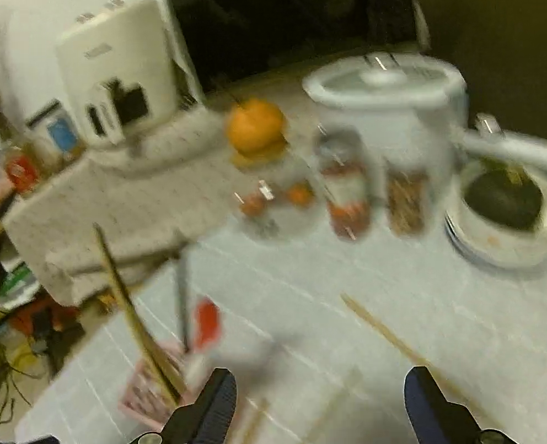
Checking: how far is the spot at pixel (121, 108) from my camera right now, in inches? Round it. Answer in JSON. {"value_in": 24}
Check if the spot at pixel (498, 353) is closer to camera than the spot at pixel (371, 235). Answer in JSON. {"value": true}
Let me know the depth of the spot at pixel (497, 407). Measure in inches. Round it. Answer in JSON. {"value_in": 9}
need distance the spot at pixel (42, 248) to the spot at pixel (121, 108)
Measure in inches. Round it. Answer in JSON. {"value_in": 16}
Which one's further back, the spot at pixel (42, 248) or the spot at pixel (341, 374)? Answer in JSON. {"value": "spot at pixel (42, 248)"}
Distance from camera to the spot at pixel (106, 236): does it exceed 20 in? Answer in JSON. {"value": true}
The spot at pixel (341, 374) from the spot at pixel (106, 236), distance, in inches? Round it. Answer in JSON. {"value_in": 25}
